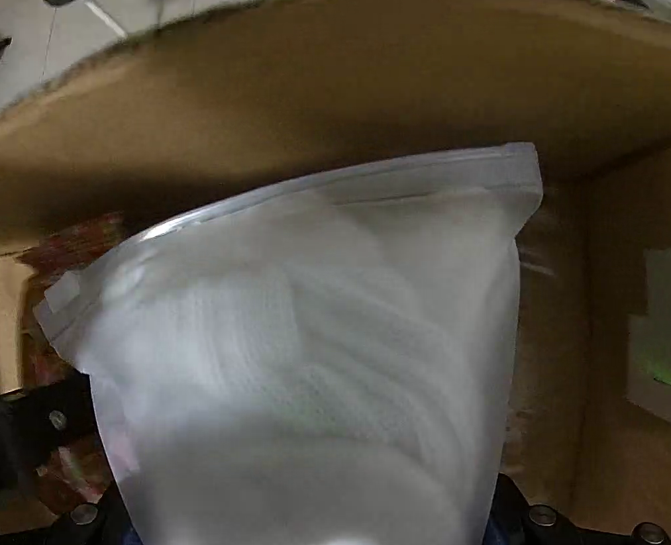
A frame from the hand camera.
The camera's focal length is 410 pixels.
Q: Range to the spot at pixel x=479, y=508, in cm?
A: 7.5 centimeters
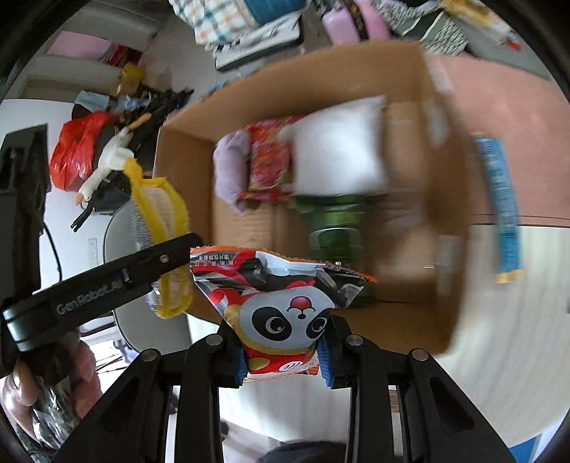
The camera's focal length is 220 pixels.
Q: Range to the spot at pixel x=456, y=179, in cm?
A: 15.0 centimeters
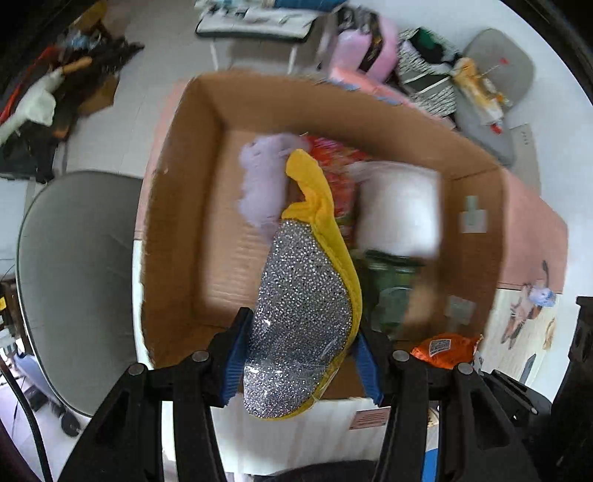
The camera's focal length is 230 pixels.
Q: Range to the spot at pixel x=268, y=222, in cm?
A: 21.9 centimeters
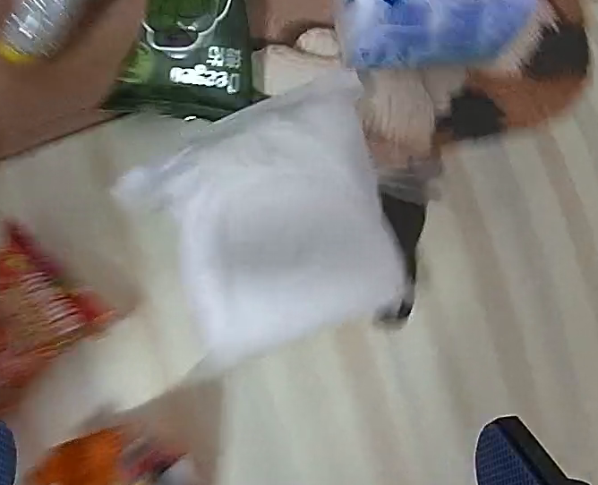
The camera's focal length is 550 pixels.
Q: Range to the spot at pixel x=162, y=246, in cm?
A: 28.9 centimeters
